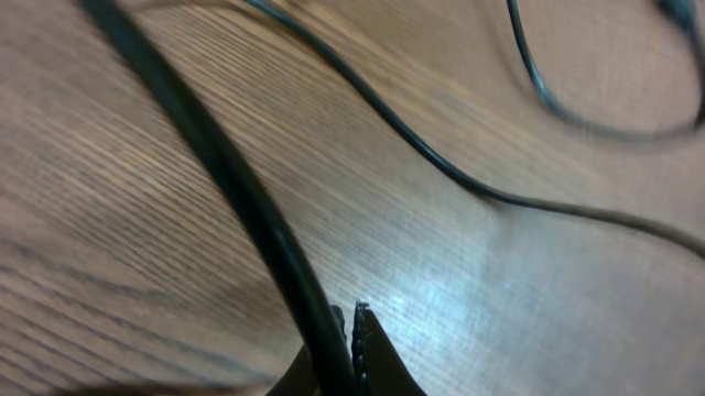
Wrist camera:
the spot at pixel 592,231 distance to camera:
0.188 m
the spot at pixel 394,216 camera range:
0.174 m
distance camera to the spot at pixel 402,87:
0.191 m
est. distance the spot at pixel 402,87 to the spot at pixel 592,231:
0.126 m
distance from camera to the spot at pixel 472,233:
0.177 m
farther item, the spot at pixel 147,299 vs the spot at pixel 437,162:
The spot at pixel 437,162
the spot at pixel 155,134 / the spot at pixel 147,299 distance:
0.074 m
depth at the spot at pixel 155,134:
0.166 m
